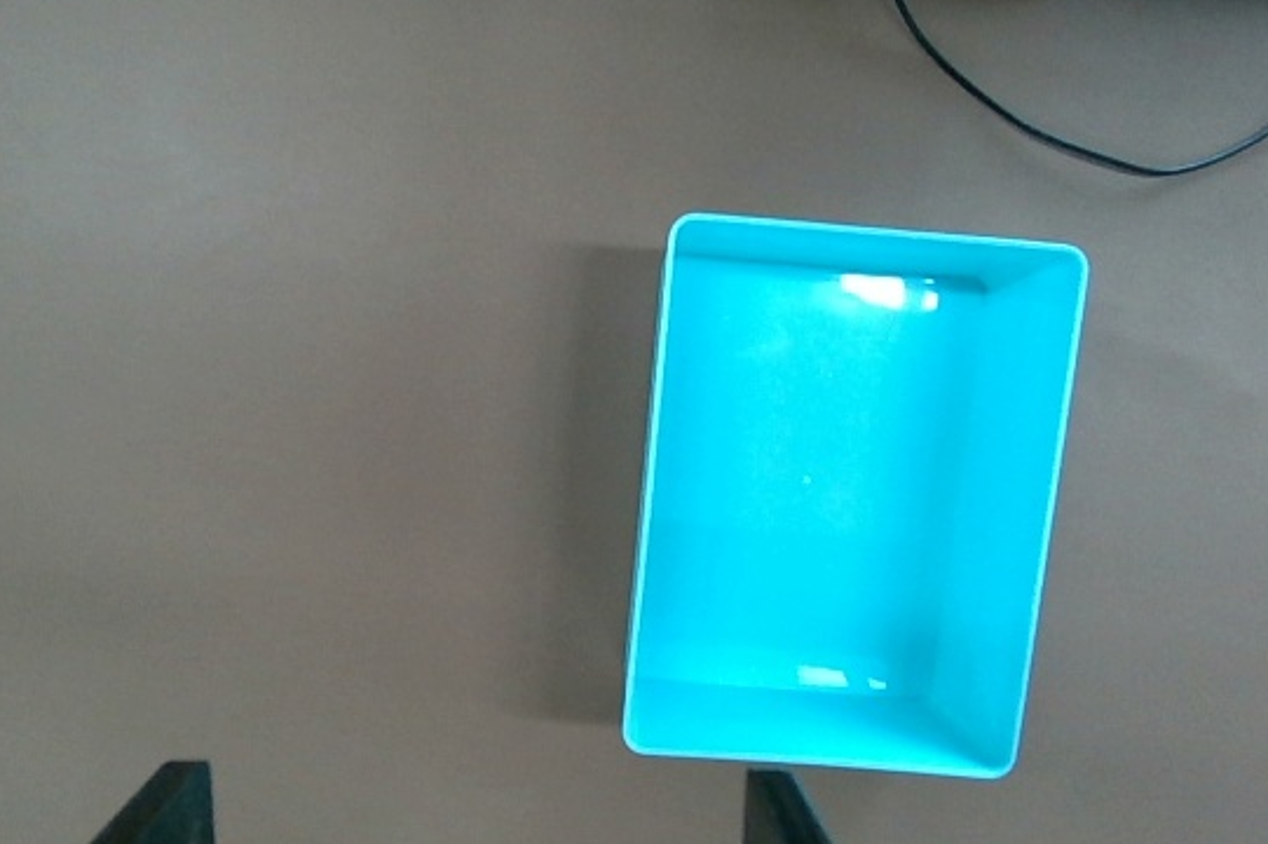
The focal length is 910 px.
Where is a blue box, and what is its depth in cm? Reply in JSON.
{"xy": [861, 395], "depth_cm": 62.1}
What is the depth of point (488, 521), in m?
0.633
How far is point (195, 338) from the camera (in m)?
0.619
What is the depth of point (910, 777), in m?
0.654
